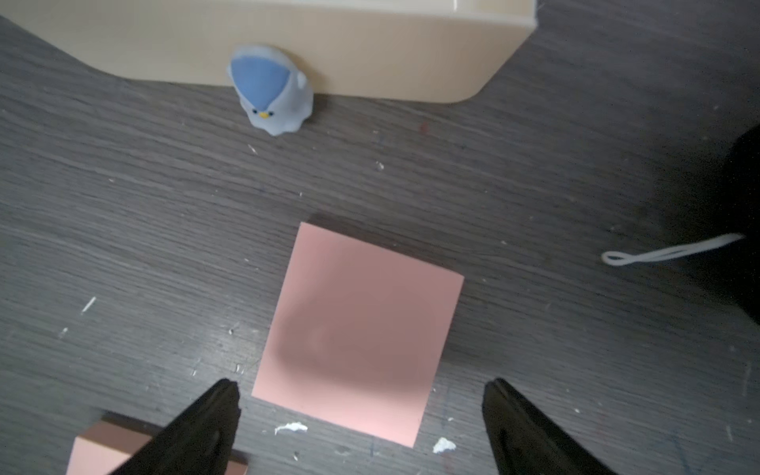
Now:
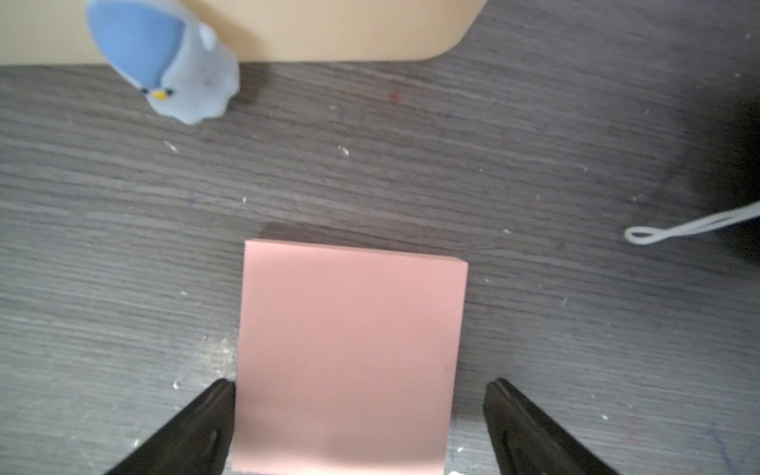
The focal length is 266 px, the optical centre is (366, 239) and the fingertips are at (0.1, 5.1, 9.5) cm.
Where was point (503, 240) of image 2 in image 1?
[500, 249]
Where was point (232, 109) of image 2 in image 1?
[302, 126]
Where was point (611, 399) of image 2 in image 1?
[583, 396]
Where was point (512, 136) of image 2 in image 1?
[513, 168]
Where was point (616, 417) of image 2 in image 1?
[587, 411]
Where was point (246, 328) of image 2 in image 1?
[285, 296]
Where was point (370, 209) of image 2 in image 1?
[396, 212]
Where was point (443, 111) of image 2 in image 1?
[460, 143]
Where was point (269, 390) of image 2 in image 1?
[292, 346]
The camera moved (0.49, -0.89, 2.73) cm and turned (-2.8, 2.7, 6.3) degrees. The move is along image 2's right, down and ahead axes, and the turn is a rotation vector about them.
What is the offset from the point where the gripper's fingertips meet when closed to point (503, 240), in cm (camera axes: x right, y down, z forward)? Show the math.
Same point in image 1: (500, 249)
Lens distortion: small
Corrected for the turn = (500, 249) rotated by (2.8, -2.7, -6.3) degrees = (484, 222)
Shift in x = 484 − 503 = -19 px
Pixels from centre = 484 − 366 = 118 px
Depth = (focal length × move right − pixels from centre × move ahead) / shift = (266 × 0.49 − 118 × 2.73) / (-19) = (130.34 − 322.14) / (-19) = -191.8 / (-19) = 10.1 cm
Right of the camera = (x − centre x) × depth / focal length = (503 − 366) × 10.1 / 266 = 5.2 cm
Down from the camera = (y − centre y) × depth / focal length = (240 − 239) × 10.1 / 266 = 0.0 cm
From the fingertips = (right, down, depth) − fingertips = (5.2, 0.0, 10.1) − (0.1, 5.1, 9.5) = (5.1, -5.1, 0.6) cm
Between the fingers? no
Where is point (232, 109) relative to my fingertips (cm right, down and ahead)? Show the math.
Same point in image 1: (302, 126)
Lens distortion: small
Corrected for the turn = (302, 126) rotated by (2.8, -2.7, -6.3) degrees = (274, 117)
Shift in x = 274 − 232 = 42 px
Pixels from centre = 274 − 366 = -92 px
Depth = (focal length × move right − pixels from centre × move ahead) / shift = (266 × 0.49 − (-92) × 2.73) / 42 = (130.34 − (-251.16)) / 42 = 381.5 / 42 = 9.1 cm
Right of the camera ≈ -4.5 cm
Down from the camera ≈ -4.1 cm
From the fingertips = (right, down, depth) − fingertips = (-4.5, -4.1, 9.1) − (0.1, 5.1, 9.5) = (-4.6, -9.2, -0.4) cm
Between the fingers? no
